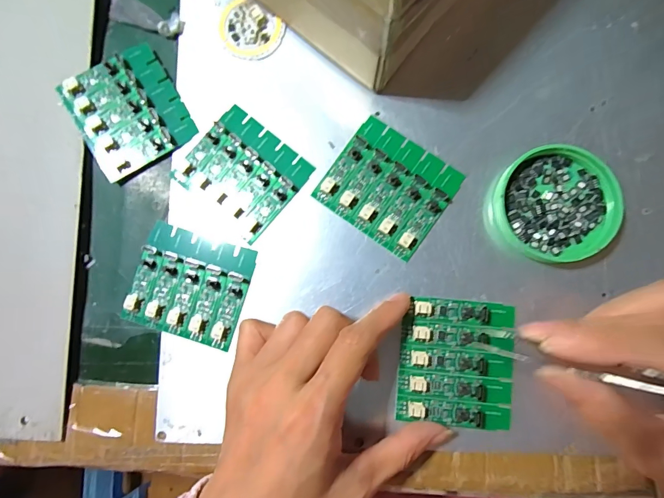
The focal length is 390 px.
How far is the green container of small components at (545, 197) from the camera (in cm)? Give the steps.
Edge pixels: (485, 204), (624, 204)
Actual size ~ 7.8 cm
Size in pixels = 624 - 485 = 139 px
Distance = focal length * actual size / size in pixels = 390 * 7.8 / 139 = 21.9 cm
